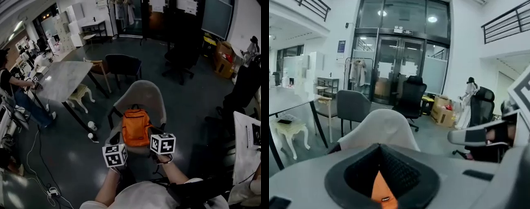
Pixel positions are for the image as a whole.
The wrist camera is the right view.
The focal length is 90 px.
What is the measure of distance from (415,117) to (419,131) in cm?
59.2

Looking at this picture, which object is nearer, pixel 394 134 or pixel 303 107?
pixel 394 134

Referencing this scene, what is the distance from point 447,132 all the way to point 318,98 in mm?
2695

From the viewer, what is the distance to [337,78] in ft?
9.10

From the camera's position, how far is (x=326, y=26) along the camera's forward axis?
210.8 cm

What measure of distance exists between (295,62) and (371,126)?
457.6 cm

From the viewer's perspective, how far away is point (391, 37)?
288.4 cm

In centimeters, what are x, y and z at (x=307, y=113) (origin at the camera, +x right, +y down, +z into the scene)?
(-208.2, 23.9, 154.5)

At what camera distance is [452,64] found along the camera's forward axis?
286.6 cm

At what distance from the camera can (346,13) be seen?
223.5 cm

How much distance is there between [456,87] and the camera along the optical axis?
9.901 feet

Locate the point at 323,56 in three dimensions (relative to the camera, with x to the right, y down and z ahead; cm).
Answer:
(-279.1, -181.6, 254.9)

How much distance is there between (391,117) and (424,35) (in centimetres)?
345.4

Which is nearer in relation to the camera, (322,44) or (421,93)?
(421,93)

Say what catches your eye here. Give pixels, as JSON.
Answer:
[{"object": "orange bag", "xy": [382, 188]}]

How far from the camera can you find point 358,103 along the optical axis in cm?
96.1

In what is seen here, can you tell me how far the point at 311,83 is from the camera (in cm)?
235.9

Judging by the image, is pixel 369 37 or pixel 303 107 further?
pixel 369 37
